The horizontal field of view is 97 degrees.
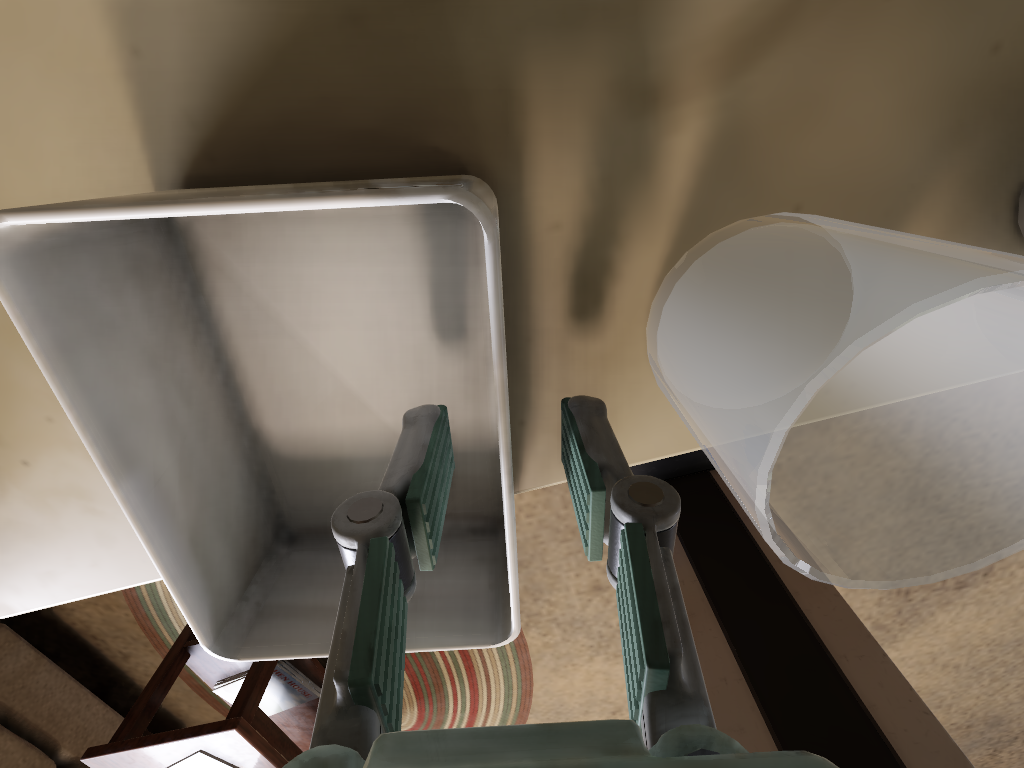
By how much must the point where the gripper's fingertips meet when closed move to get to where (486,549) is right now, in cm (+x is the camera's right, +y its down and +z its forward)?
(-1.0, 4.9, 6.1)

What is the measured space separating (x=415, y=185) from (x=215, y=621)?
0.163m

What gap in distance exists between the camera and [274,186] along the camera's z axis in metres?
0.127

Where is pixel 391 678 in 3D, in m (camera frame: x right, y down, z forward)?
(-0.022, 0.053, 0.081)

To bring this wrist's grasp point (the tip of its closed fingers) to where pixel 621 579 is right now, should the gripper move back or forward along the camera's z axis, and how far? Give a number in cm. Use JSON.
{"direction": "back", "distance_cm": 4.2}

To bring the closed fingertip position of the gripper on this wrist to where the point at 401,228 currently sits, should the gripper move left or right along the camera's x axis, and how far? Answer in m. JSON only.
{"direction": "left", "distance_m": 0.035}

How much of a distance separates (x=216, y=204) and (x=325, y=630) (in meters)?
0.147

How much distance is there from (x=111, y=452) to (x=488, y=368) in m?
0.113

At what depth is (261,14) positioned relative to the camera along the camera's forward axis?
124 millimetres

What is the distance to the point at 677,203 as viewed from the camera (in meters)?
0.150

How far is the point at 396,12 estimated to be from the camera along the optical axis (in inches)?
4.91

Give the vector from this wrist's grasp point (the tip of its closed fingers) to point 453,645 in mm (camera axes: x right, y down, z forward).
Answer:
(-19, 69, 24)

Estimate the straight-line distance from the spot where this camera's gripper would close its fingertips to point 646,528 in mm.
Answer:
52

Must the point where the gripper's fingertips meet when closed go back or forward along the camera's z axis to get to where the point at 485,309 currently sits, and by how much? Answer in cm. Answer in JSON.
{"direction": "forward", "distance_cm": 2.6}

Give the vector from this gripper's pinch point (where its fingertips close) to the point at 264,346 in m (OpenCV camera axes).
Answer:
(-0.089, -0.036, 0.031)

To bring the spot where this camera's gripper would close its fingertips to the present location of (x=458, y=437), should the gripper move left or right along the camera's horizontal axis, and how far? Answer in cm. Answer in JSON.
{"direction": "left", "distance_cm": 2.1}

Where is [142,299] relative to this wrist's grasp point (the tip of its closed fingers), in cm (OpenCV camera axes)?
(-10.8, -4.8, 0.0)

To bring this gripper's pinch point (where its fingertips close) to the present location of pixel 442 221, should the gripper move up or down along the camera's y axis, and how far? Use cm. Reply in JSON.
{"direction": "up", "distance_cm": 7.6}

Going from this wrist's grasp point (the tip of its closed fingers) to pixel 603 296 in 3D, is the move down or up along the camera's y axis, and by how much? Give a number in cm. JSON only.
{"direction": "up", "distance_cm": 5.4}

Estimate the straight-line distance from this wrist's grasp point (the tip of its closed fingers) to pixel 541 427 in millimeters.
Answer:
56
